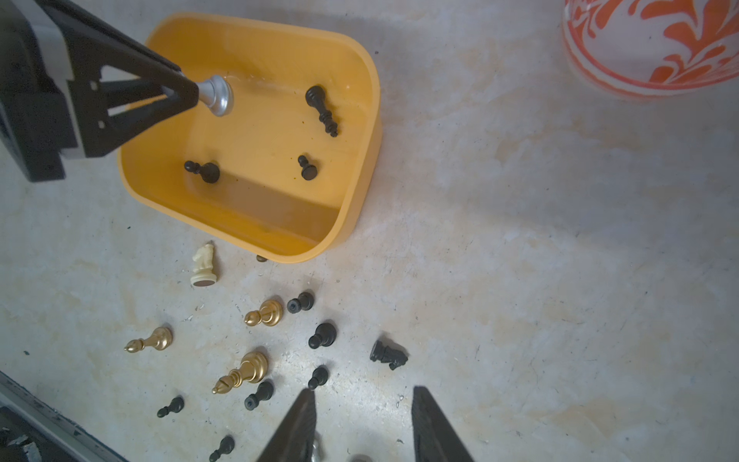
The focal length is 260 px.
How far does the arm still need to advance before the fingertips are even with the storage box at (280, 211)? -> 19 centimetres.
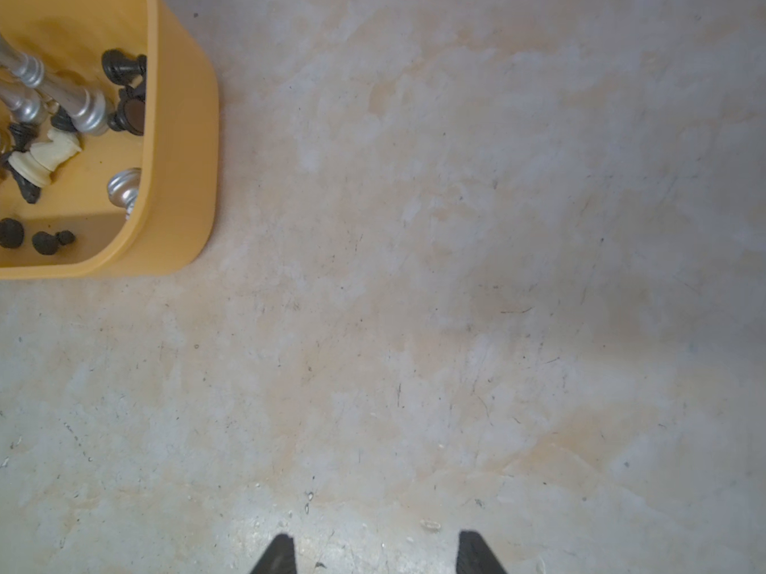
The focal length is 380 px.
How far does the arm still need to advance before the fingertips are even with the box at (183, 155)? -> 16 centimetres.
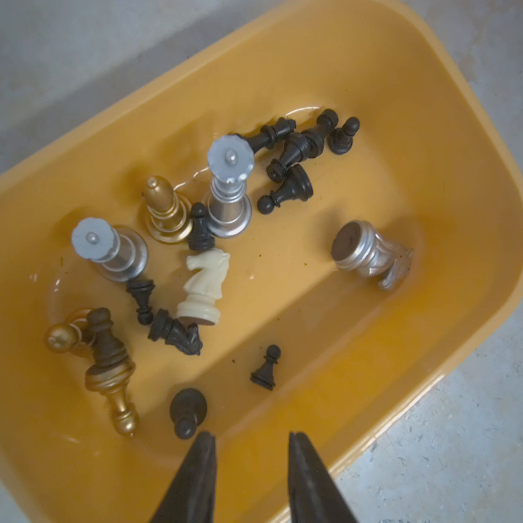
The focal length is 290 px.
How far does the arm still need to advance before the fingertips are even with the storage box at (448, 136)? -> 10 centimetres.
